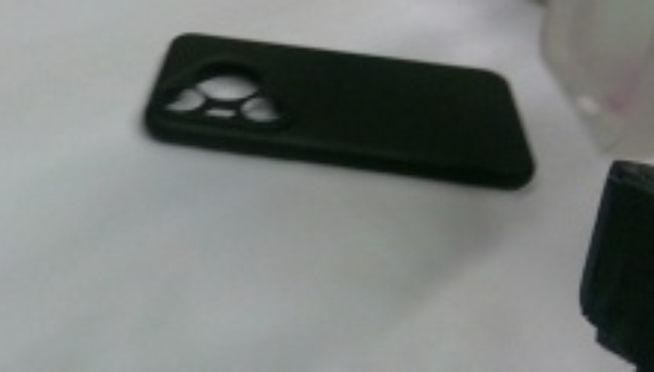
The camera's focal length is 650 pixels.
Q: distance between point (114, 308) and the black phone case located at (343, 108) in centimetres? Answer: 13.4 cm
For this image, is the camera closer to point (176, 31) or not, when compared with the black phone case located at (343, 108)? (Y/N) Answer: N
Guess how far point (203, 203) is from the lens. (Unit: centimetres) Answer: 24.7 cm
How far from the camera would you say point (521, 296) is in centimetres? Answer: 24.3 cm
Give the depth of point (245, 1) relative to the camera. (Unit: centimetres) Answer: 36.5 cm
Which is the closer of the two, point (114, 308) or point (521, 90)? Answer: Point (114, 308)
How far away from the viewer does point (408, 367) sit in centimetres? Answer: 21.2 cm
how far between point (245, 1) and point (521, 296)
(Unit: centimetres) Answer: 22.1 cm
